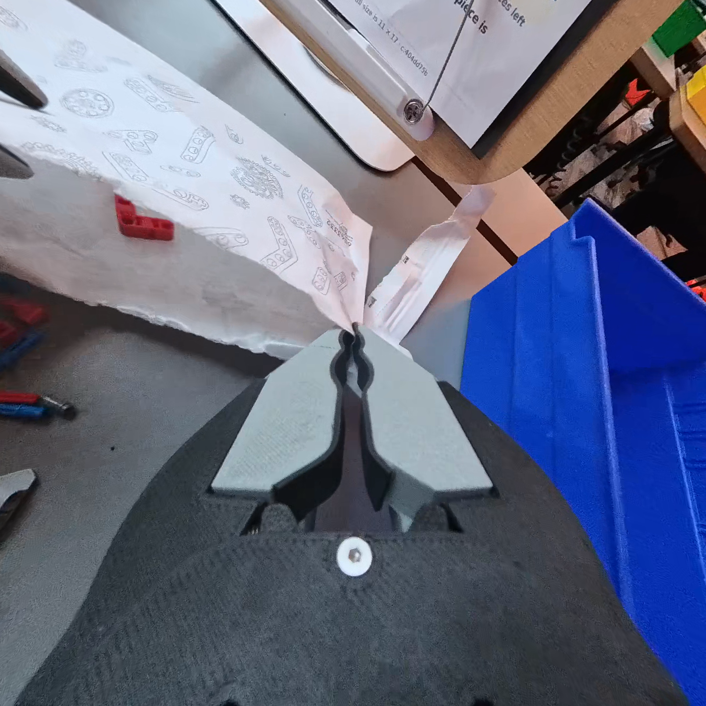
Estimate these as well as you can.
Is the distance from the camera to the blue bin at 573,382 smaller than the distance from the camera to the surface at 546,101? yes
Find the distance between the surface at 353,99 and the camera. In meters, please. about 0.270 meters
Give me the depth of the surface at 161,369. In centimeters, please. about 14.5 centimeters
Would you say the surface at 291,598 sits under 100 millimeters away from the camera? yes
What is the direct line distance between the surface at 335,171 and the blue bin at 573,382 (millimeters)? about 222 millimeters
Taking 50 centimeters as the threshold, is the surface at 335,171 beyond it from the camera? no
